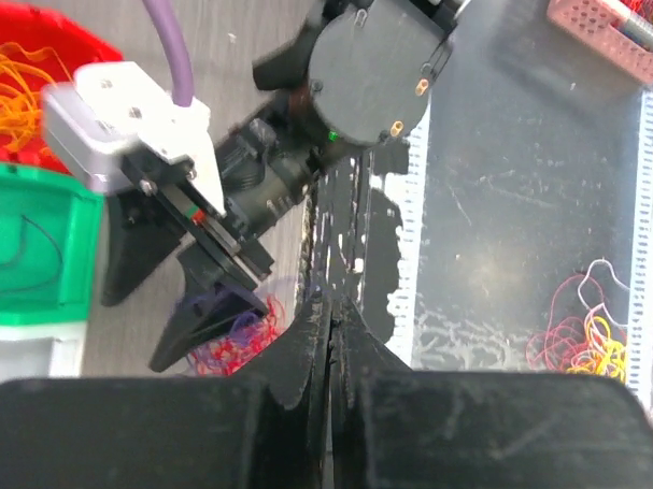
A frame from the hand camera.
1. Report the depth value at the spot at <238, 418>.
~0.035 meters
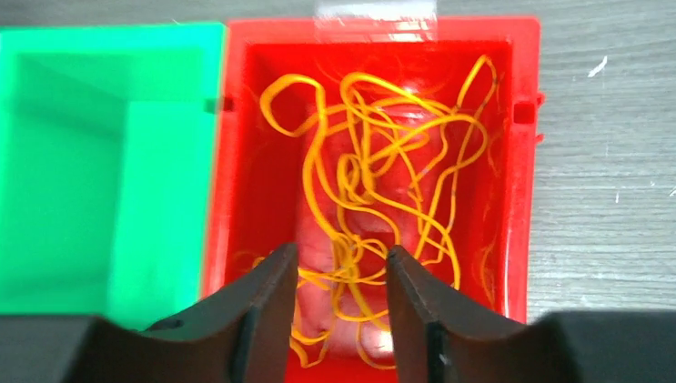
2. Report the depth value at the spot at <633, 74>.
~0.197 meters
